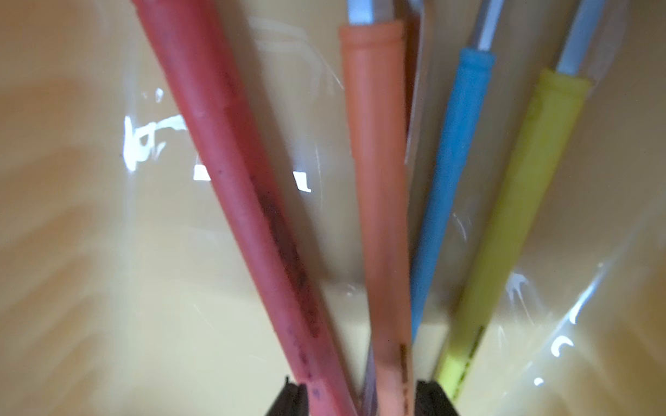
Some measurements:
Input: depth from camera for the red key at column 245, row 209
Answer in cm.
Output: 8.5
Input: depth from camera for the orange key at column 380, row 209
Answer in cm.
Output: 7.2
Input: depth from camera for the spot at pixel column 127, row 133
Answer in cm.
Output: 9.4
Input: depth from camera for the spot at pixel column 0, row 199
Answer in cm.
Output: 7.8
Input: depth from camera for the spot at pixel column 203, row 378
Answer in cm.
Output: 13.6
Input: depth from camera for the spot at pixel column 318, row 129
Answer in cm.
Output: 8.7
